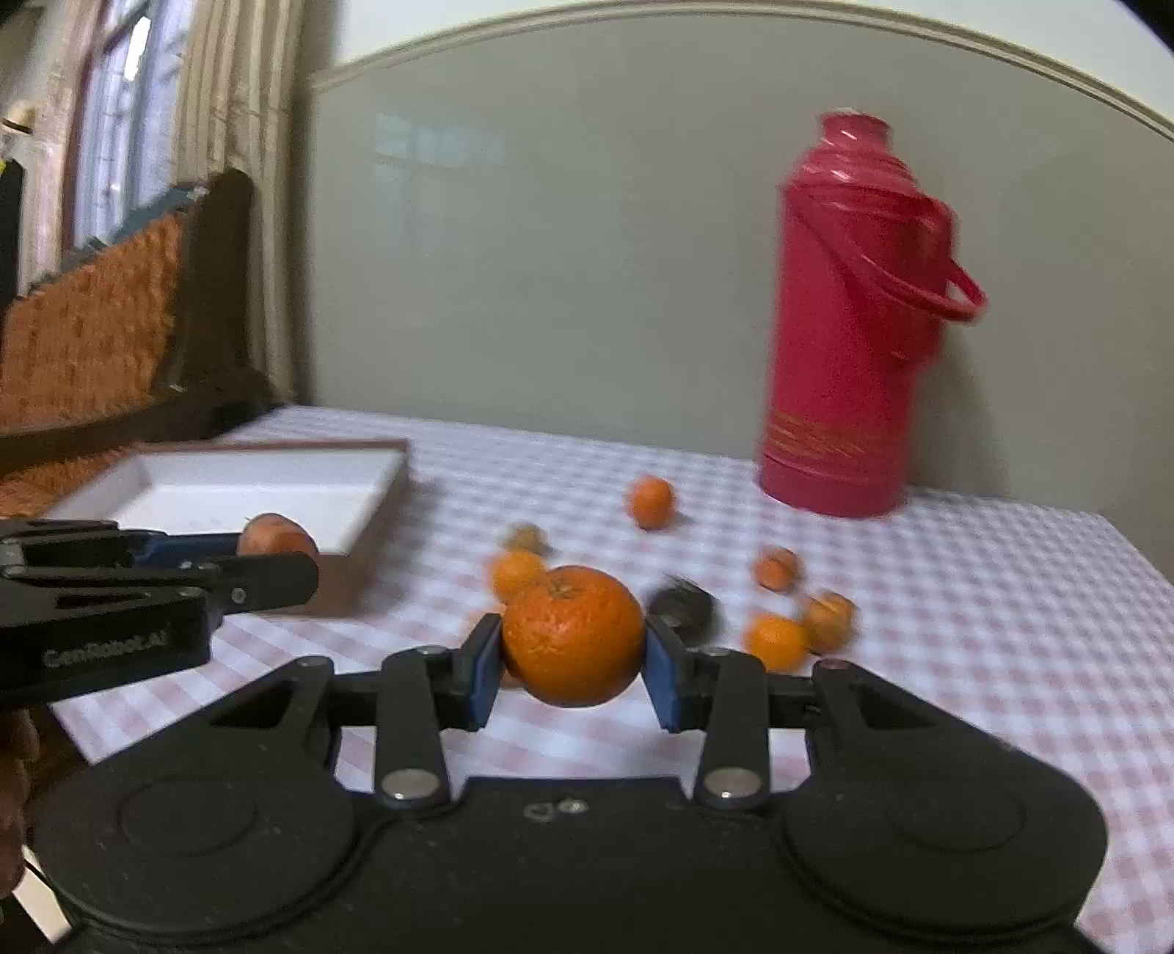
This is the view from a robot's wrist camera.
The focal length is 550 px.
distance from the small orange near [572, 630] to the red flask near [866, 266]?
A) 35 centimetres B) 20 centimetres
A

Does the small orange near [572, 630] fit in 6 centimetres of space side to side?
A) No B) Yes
B

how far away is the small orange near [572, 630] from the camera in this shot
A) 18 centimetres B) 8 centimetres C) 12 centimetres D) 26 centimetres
C

